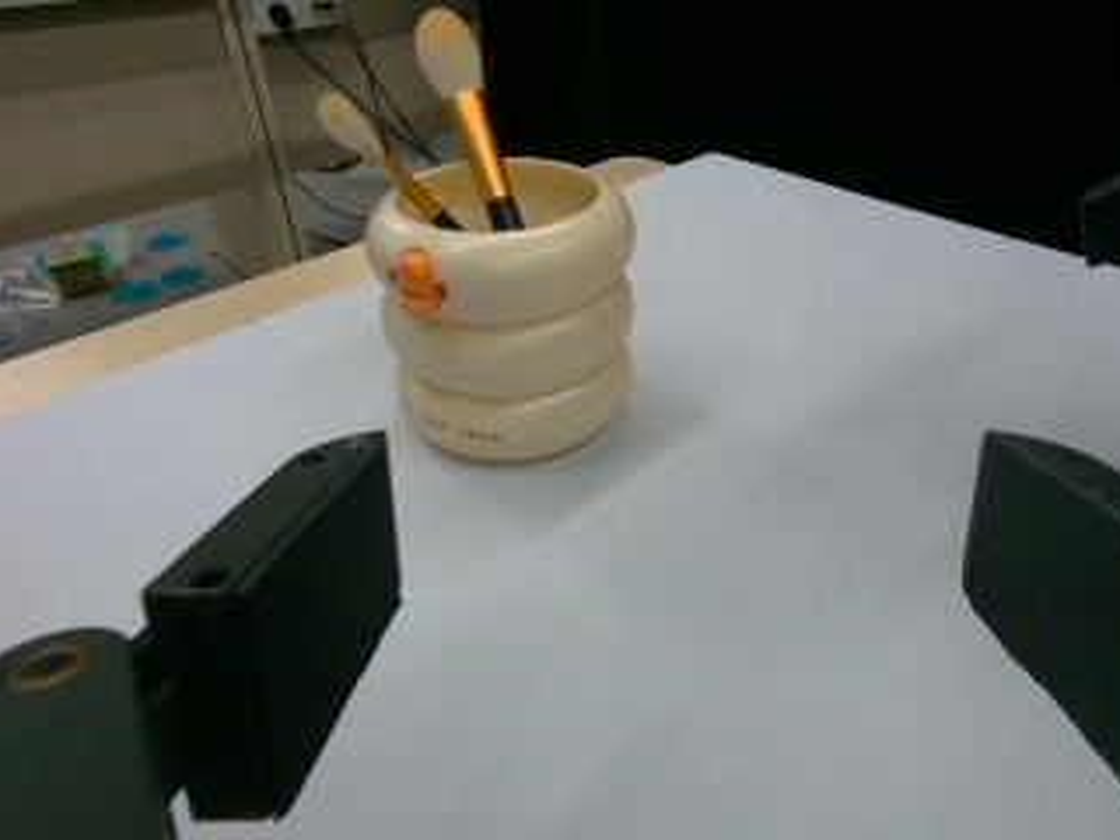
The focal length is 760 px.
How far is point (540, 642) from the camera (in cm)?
24.3
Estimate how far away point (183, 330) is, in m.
0.446
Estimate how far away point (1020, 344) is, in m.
0.389
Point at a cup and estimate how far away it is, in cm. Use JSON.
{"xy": [505, 306], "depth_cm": 26.1}
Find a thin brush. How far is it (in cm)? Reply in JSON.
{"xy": [449, 61], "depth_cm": 30.0}
